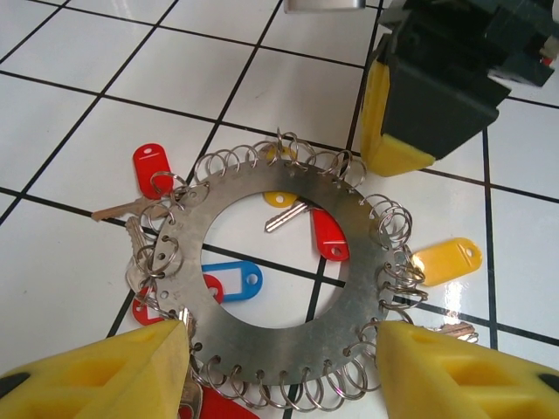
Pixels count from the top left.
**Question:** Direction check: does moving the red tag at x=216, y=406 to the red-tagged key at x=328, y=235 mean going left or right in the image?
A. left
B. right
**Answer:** B

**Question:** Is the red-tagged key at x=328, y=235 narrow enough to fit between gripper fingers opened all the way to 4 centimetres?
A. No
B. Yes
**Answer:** B

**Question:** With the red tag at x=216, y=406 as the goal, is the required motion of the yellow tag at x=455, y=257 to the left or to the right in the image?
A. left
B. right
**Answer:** A

